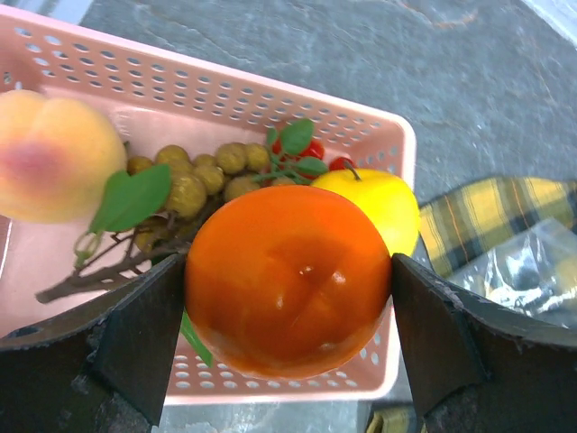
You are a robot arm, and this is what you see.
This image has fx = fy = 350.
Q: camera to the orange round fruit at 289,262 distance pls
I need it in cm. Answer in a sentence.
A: The orange round fruit at 289,262 sits 11.7 cm from the camera.
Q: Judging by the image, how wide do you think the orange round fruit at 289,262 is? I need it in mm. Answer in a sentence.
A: The orange round fruit at 289,262 has a width of 76 mm.
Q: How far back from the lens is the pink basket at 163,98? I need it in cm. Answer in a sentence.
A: The estimated depth of the pink basket at 163,98 from the camera is 26.8 cm.
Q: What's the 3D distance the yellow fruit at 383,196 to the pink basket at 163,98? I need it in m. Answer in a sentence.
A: In the real scene, the yellow fruit at 383,196 and the pink basket at 163,98 are separated by 0.182 m, point to point.
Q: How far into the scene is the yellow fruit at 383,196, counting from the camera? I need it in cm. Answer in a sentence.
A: The camera is separated from the yellow fruit at 383,196 by 21.1 cm.
